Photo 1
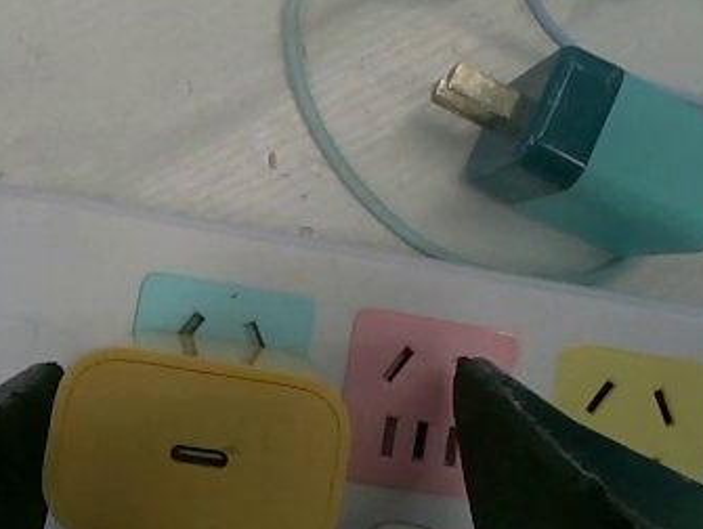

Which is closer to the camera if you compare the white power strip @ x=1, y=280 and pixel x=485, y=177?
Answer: The white power strip @ x=1, y=280
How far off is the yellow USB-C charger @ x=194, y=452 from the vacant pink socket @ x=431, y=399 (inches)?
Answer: 2.4 inches
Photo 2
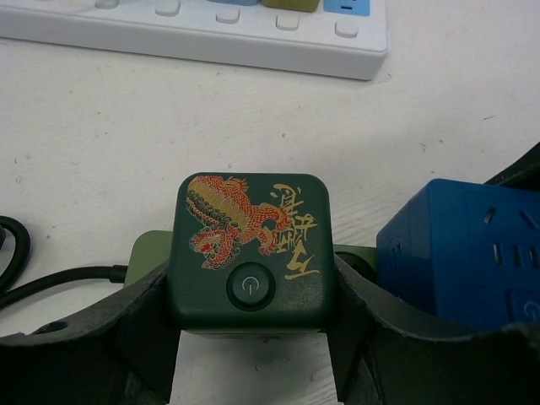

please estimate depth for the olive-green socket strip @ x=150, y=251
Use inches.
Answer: 7.3 inches
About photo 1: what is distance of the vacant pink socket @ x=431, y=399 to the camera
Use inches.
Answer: 6.4 inches
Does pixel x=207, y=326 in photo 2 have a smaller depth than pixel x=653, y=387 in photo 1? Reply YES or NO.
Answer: YES
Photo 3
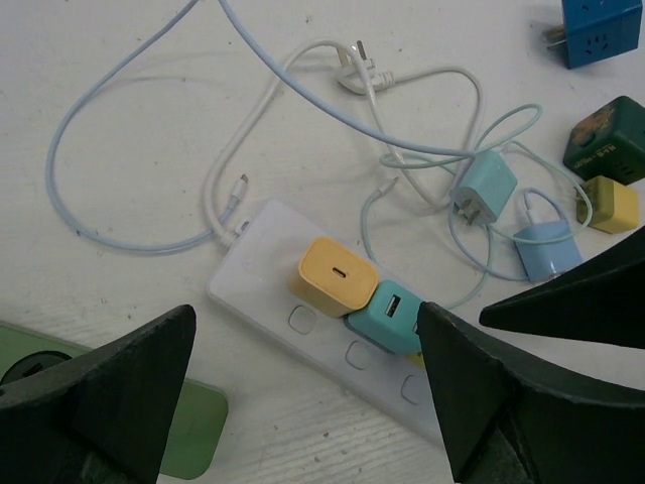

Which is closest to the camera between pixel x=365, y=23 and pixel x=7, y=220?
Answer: Pixel x=7, y=220
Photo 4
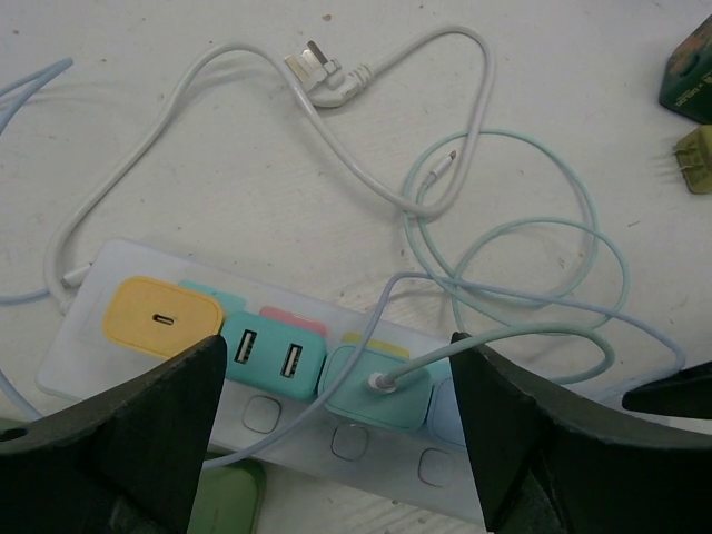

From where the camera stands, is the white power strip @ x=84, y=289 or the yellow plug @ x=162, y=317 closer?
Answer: The yellow plug
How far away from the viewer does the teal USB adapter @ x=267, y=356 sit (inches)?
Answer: 6.6 inches
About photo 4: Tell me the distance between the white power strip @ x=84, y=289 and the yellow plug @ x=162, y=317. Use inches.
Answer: 2.8 inches
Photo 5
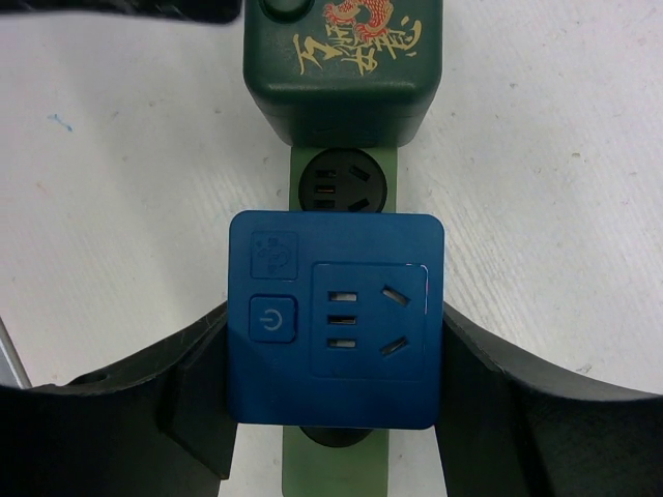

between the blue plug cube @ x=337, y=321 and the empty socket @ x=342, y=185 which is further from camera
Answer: The empty socket
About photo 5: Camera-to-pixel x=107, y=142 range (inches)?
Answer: 8.5 inches
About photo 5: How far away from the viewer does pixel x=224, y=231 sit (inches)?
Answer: 8.2 inches
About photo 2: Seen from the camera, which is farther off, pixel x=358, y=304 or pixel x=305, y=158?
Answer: Pixel x=305, y=158
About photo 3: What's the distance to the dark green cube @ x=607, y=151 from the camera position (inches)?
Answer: 13.4 inches
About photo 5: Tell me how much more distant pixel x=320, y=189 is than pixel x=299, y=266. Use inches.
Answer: 1.8 inches
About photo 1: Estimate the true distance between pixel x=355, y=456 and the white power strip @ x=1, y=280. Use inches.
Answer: 3.0 inches
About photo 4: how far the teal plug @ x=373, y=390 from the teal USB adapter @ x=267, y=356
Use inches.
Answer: 1.7 inches
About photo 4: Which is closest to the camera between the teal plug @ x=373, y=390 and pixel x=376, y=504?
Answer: The teal plug @ x=373, y=390
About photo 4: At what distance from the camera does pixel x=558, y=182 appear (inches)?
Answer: 11.3 inches
